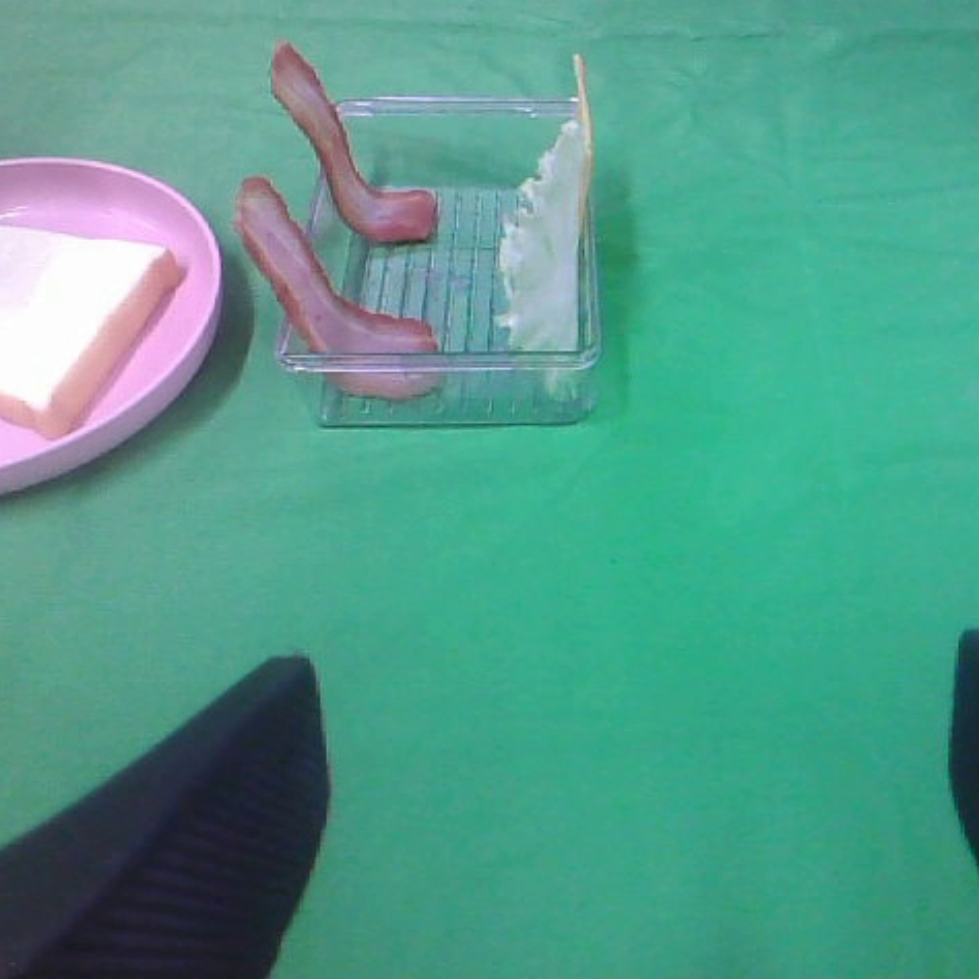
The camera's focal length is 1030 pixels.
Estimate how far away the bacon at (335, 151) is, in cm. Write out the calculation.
True size ≈ 10.3 cm
Endpoints: (273, 84), (420, 241)
Size in the image = sqrt((420 - 273)^2 + (241 - 84)^2) = 215 px
Depth = focal length * true size / size in the image = 1030 * 10.3 / 215 = 49.3 cm
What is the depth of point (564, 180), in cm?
41.5
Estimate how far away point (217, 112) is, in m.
0.599
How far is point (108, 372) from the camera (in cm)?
45.9
